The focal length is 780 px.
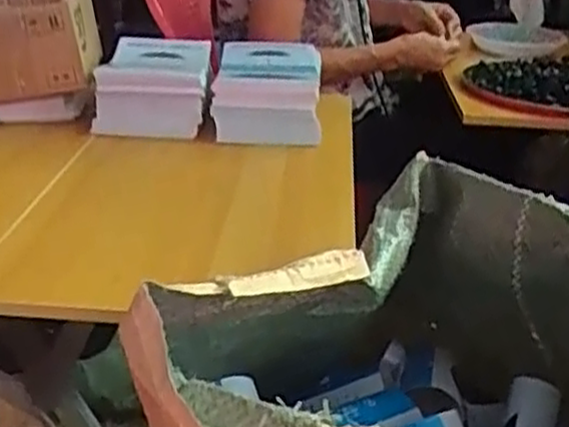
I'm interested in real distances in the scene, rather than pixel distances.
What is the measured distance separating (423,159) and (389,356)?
180 millimetres

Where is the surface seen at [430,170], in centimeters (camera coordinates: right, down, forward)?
(11.7, -3.4, 62.5)

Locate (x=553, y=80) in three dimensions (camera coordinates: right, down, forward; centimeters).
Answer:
(44.0, -21.7, 126.9)

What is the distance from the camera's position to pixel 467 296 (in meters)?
0.595

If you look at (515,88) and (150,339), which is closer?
(150,339)

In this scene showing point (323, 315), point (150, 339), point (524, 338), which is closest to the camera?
point (150, 339)

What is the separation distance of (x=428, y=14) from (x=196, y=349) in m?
1.224

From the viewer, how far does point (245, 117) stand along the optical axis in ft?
3.131

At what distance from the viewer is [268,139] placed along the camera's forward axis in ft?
3.184

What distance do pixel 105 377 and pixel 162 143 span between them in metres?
0.541

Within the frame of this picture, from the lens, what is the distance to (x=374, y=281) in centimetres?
49.7

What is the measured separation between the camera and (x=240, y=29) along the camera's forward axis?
144.7 centimetres

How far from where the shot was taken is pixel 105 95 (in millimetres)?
916

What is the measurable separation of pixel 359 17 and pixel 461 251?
1010mm

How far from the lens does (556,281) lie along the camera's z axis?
51.5 cm

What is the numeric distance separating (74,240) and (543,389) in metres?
0.406

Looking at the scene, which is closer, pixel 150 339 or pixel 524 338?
pixel 150 339

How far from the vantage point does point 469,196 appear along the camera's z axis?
1.824ft

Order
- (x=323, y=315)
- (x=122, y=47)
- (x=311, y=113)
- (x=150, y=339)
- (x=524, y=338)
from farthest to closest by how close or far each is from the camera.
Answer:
(x=122, y=47) > (x=311, y=113) > (x=524, y=338) > (x=323, y=315) > (x=150, y=339)

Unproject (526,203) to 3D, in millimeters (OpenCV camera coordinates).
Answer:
(159, -6, 510)

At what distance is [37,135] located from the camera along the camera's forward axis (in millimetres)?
992

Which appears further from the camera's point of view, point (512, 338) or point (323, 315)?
point (512, 338)

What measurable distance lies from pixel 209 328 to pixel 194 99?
1.718ft
